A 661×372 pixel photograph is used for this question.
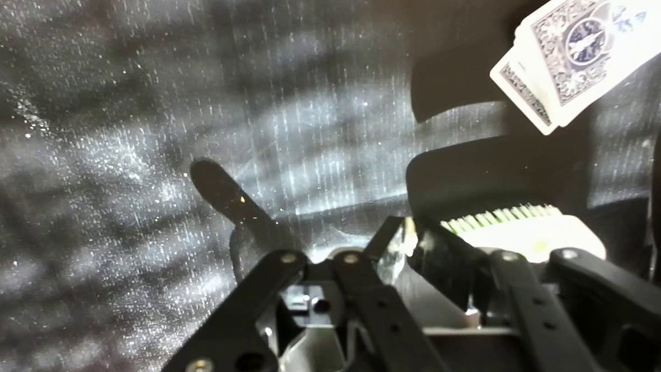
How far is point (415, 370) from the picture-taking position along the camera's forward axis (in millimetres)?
73

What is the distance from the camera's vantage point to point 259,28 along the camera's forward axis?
0.216 m

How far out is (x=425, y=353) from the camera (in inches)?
3.04

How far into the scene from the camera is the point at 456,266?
144mm

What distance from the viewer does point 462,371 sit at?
8.4 centimetres

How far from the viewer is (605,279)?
4.40 inches

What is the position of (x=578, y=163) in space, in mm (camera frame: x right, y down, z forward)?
(171, -16, 282)

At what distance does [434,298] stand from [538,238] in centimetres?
9.8

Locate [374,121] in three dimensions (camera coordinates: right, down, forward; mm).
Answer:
(27, -39, 248)

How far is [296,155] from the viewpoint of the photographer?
0.818 ft

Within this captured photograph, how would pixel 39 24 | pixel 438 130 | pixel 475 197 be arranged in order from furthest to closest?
1. pixel 475 197
2. pixel 438 130
3. pixel 39 24

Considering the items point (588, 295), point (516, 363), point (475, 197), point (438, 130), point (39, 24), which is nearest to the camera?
point (516, 363)

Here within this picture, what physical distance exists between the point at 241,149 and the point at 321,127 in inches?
1.93

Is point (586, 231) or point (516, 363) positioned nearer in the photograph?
point (516, 363)

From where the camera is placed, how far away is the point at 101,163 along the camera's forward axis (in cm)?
23.4

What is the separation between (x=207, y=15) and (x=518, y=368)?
204 mm

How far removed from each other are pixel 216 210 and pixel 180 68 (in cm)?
8.7

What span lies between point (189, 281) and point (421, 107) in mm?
189

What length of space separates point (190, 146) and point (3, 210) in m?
0.112

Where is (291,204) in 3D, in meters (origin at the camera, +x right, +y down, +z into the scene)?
(-0.025, 0.012, 0.263)

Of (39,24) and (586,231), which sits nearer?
(39,24)

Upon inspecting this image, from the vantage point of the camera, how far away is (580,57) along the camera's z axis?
0.772ft

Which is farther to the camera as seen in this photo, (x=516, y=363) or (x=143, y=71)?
(x=143, y=71)
